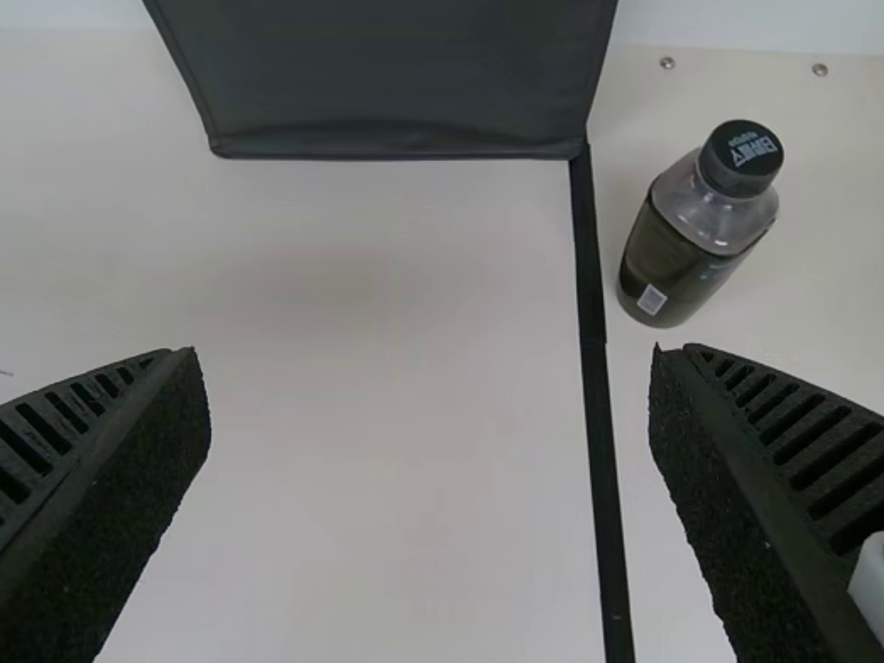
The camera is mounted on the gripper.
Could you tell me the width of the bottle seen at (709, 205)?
68mm.
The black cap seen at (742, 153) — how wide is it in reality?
38mm.
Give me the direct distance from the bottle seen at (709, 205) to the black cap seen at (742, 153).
33mm.
